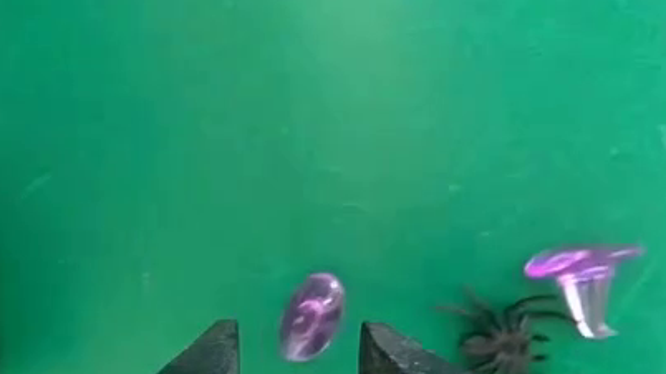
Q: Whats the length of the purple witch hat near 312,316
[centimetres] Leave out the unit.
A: 2.3
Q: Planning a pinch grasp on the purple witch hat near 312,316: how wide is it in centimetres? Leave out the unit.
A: 1.4
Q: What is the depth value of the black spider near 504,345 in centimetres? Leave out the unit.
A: 12.8
